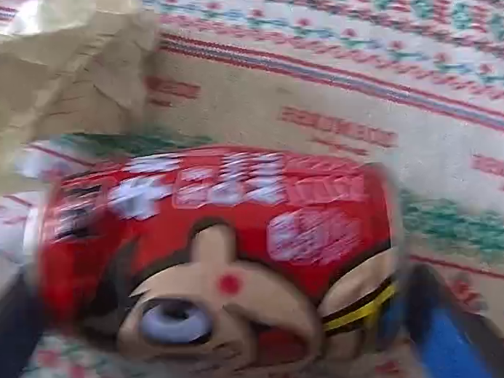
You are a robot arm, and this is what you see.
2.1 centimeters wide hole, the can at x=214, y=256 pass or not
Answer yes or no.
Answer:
No.
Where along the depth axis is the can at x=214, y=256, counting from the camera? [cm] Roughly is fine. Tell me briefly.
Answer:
Approximately 8 centimeters.
